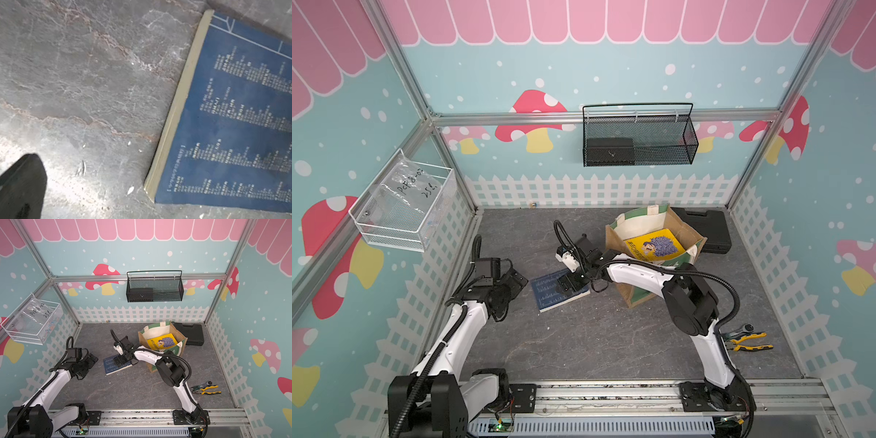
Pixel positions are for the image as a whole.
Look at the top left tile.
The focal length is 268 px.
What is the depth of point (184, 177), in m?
0.202
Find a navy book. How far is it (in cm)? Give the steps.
Pixel: (254, 121)
Endpoints: (228, 207), (287, 37)
Apparent span = sqrt((287 - 228)^2 + (207 - 37)^2) = 180 px
True span ≈ 13.9 cm
Depth = focal length * true span / apparent span = 268 * 13.9 / 180 = 20.7 cm
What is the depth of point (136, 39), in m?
0.176
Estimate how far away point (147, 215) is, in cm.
20.4
